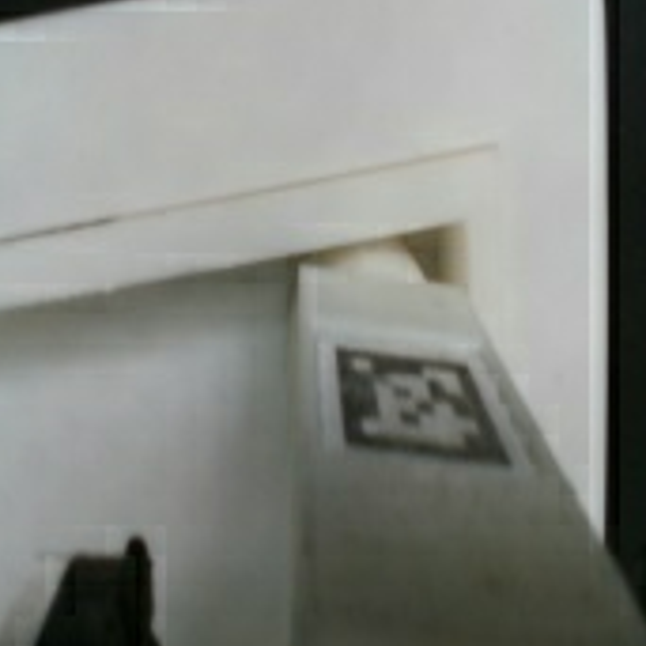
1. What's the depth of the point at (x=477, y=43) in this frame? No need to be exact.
10cm.
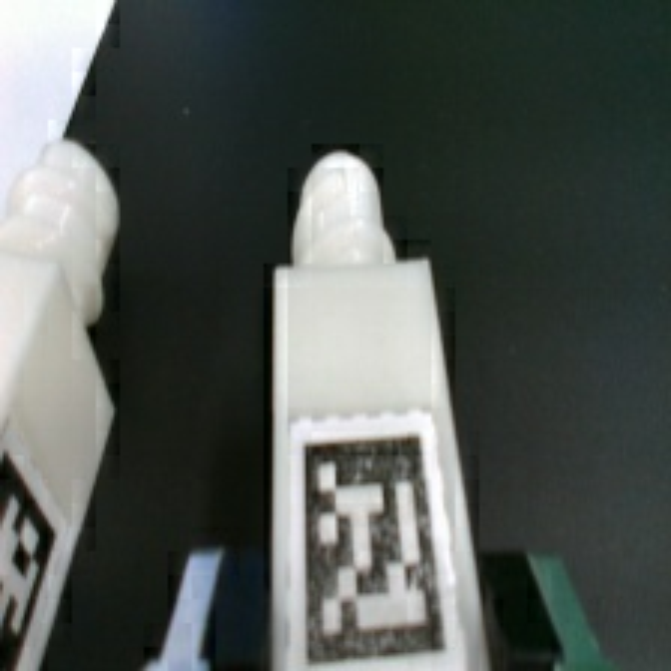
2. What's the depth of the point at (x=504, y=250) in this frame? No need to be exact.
13cm.
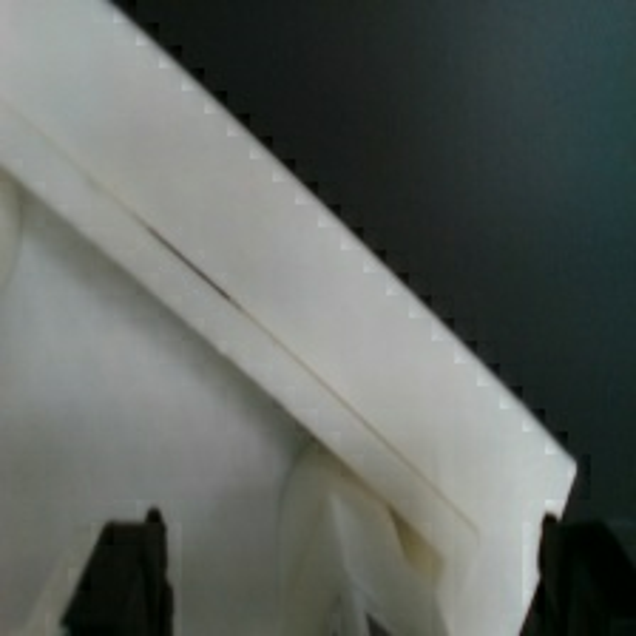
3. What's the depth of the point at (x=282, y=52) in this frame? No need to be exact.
12cm.
